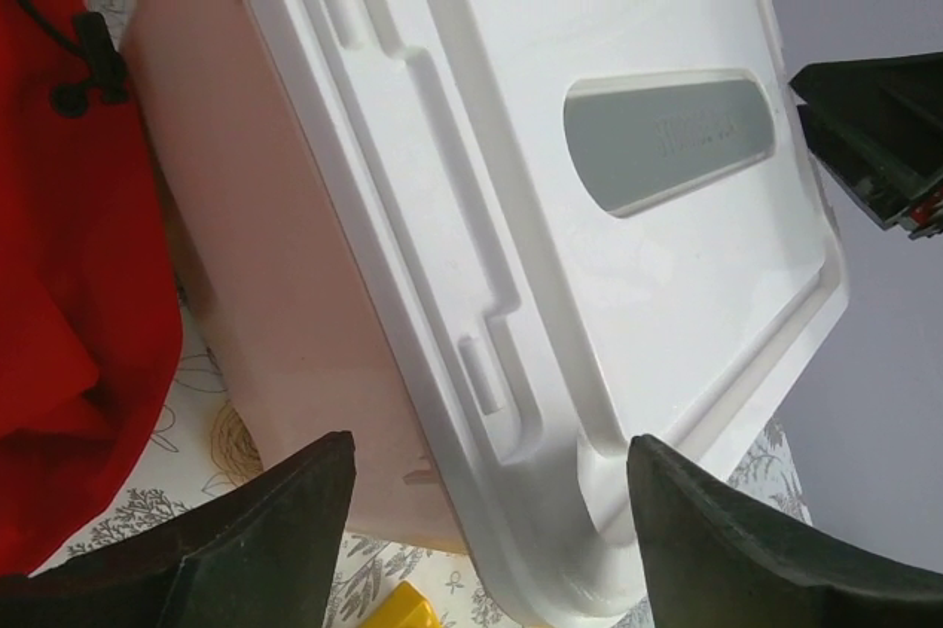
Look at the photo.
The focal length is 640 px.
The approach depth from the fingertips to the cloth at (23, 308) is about three centimetres.
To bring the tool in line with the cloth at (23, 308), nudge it left.
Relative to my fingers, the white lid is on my right.
